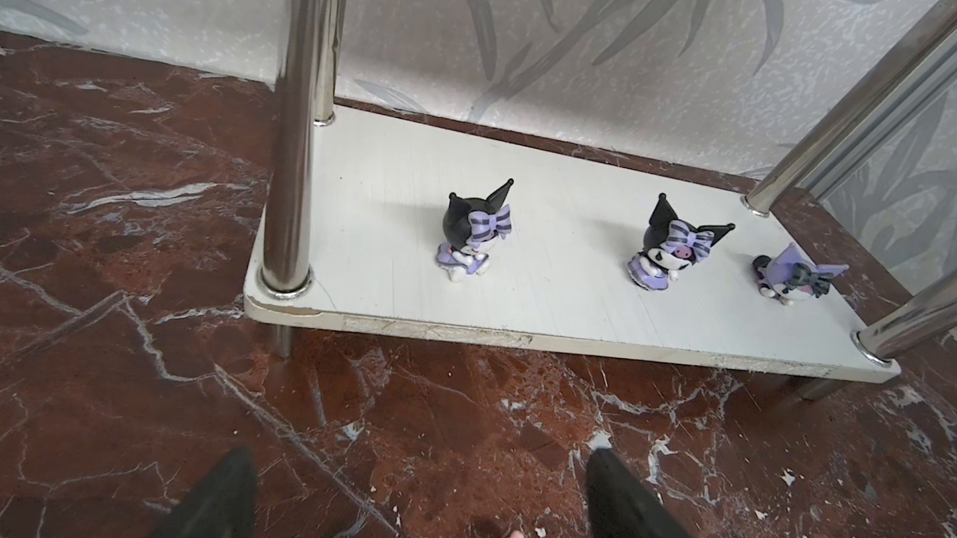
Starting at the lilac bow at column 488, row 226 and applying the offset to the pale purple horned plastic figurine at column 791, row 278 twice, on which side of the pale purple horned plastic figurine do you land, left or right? Right
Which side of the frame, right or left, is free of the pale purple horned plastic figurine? Left
